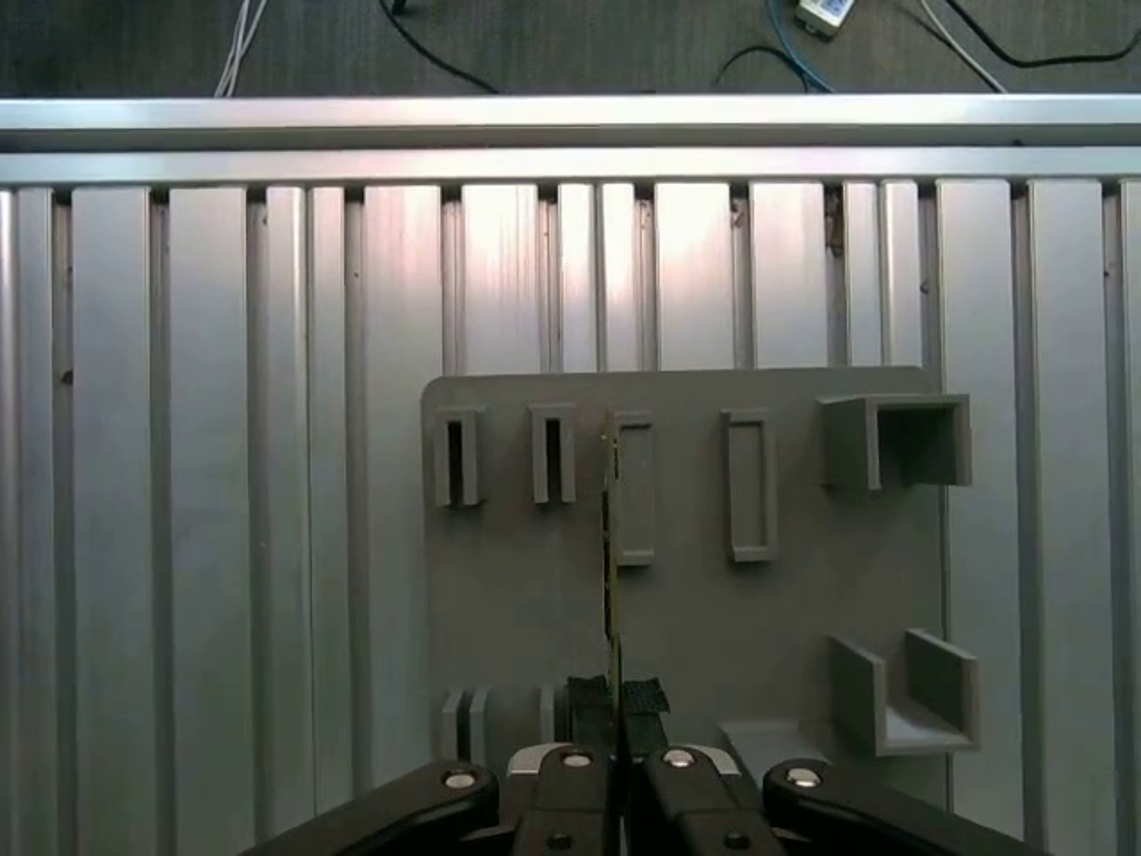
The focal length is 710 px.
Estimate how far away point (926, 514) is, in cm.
28.5
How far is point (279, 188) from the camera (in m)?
0.288
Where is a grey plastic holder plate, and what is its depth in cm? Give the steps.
Position in the image: (751, 560)
Endpoints: (429, 569), (942, 561)
Apparent size = √((942 − 429)² + (569 − 561)²) = 513 px
Real size ≈ 20.7 cm
Distance from the camera = focal length × real size / apparent size = 710 × 20.7 / 513 = 28.6 cm
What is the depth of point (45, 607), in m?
0.282
